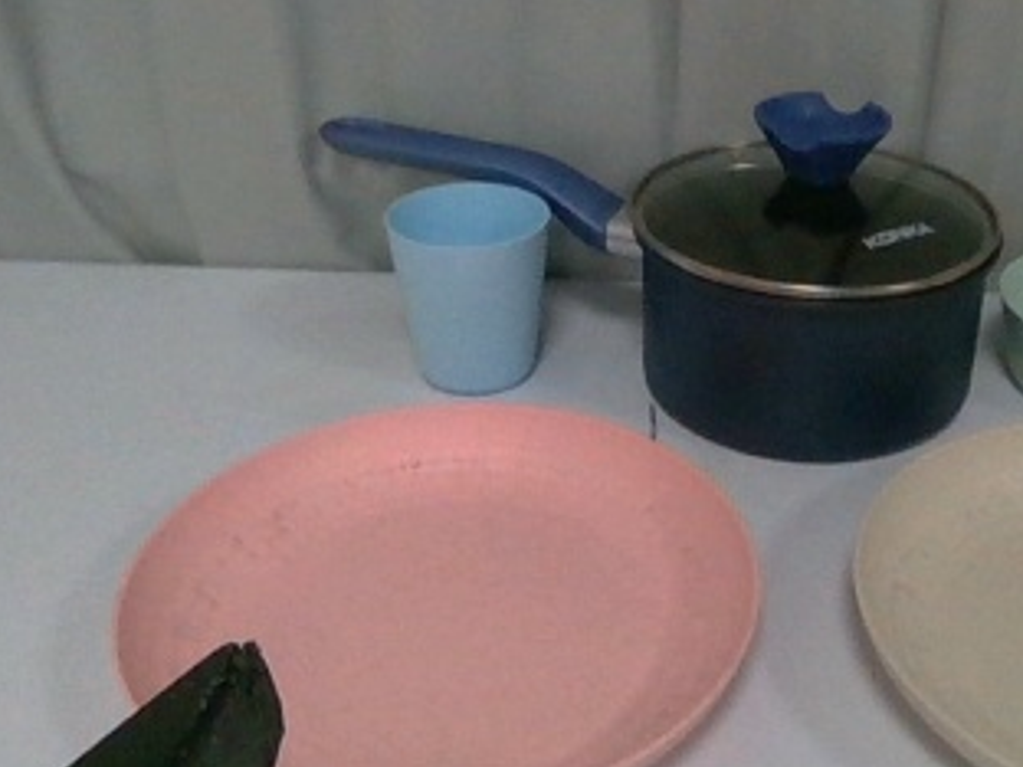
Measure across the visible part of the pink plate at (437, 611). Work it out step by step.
Physical size ~ 21.9 cm
Edges: (116, 622), (759, 622)
Size in pixels = 759 - 116 = 643 px
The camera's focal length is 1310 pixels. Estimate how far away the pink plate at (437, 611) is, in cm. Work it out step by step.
Distance = focal length * physical size / size in pixels = 1310 * 21.9 / 643 = 44.6 cm
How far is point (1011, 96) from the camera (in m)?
0.650
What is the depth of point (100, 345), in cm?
66.7
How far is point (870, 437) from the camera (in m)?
0.584
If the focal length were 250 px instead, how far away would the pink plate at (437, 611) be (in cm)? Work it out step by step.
Distance = focal length * physical size / size in pixels = 250 * 21.9 / 643 = 8.5 cm
